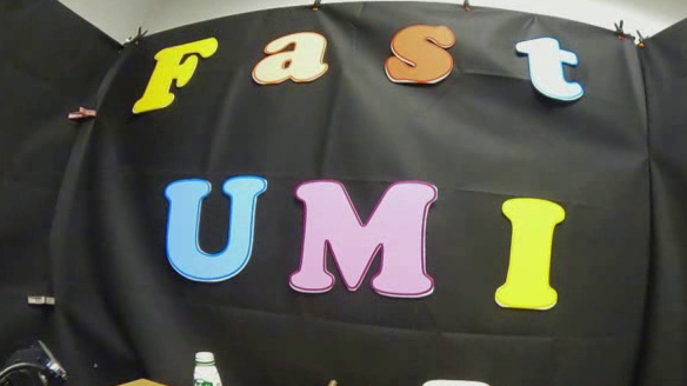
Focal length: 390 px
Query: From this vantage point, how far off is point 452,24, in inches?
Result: About 43.9 in.
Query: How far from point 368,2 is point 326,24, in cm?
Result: About 19.0 cm apart.
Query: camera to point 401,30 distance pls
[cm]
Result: It's 112.6 cm away.
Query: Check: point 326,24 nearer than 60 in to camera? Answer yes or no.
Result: yes
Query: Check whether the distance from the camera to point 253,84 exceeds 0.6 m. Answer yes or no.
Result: yes
